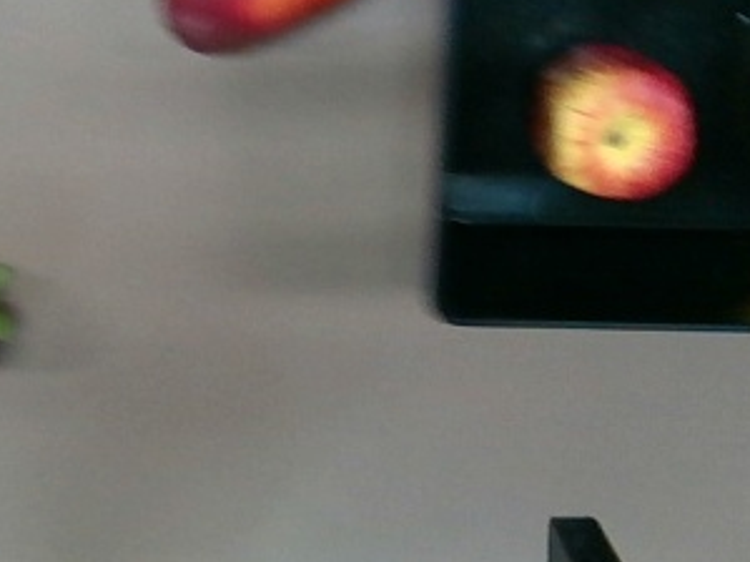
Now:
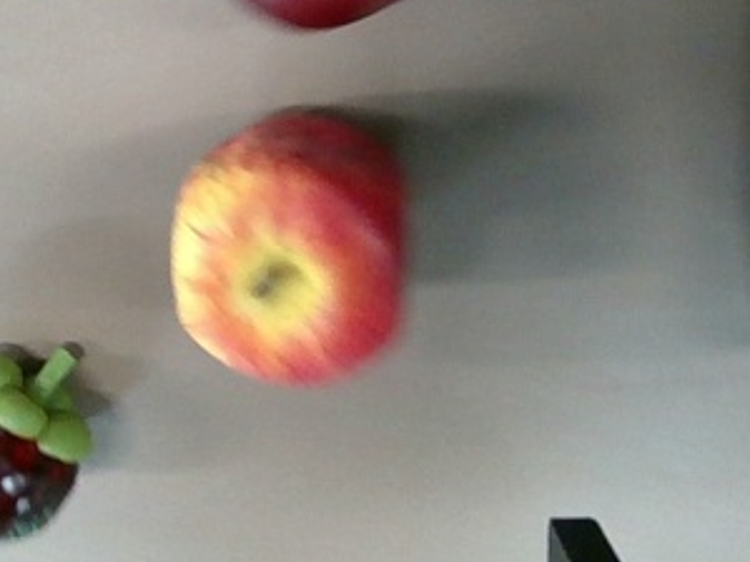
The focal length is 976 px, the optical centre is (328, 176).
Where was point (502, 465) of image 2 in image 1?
[282, 373]
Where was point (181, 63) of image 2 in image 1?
[120, 78]
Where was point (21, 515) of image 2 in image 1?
out of view
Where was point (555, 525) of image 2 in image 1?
on the gripper
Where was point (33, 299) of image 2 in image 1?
out of view
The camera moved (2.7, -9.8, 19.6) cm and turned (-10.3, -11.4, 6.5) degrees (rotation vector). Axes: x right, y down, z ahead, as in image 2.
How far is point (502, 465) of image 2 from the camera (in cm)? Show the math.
In image 1: (282, 373)
Lens distortion: small
Without the rotation = (282, 373) rotated by (10.3, 11.4, -6.5) degrees = (489, 189)
Shift in y = 189 - 465 = -276 px
Pixels from centre = 189 - 176 = 13 px
Depth = (focal length * move down - pixels from centre * move ahead) / shift = (976 * (-9.8) - 13 * 19.6) / (-276) = (-9564.8 - 254.8) / (-276) = -9819.6 / (-276) = 35.6 cm
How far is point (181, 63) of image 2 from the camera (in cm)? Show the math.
In image 1: (120, 78)
Lens distortion: small
Without the rotation = (120, 78) rotated by (10.3, 11.4, -6.5) degrees = (294, -86)
Shift in y = -86 - 63 = -149 px
Pixels from centre = -86 - 176 = -262 px
Depth = (focal length * move down - pixels from centre * move ahead) / shift = (976 * (-9.8) - (-262) * 19.6) / (-149) = (-9564.8 - (-5135.2)) / (-149) = -4429.6 / (-149) = 29.7 cm
